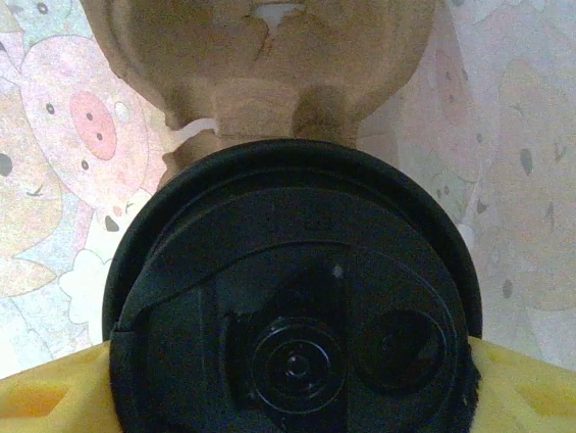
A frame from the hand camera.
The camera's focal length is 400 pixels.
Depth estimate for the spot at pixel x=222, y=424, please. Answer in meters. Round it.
~0.09 m.
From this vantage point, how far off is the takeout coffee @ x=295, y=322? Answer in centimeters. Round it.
~8 cm.
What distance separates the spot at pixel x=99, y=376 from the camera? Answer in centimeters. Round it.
~7 cm.
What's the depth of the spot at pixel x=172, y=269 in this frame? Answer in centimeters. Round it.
~8 cm.
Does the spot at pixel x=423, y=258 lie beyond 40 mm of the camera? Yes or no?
Yes.
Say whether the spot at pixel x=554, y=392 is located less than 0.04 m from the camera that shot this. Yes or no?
No.
